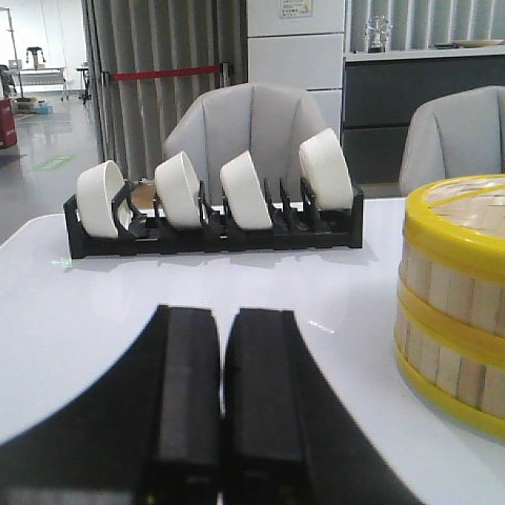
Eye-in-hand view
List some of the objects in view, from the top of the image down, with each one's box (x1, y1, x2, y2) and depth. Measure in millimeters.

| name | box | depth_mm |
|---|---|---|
| light gray chair | [163, 83, 326, 204] | 1546 |
| white cup | [299, 128, 354, 210] | 691 |
| white cup | [220, 150, 272, 230] | 698 |
| white cup | [154, 152, 201, 229] | 710 |
| white cup | [76, 160, 133, 239] | 701 |
| black dish rack | [63, 178, 364, 259] | 737 |

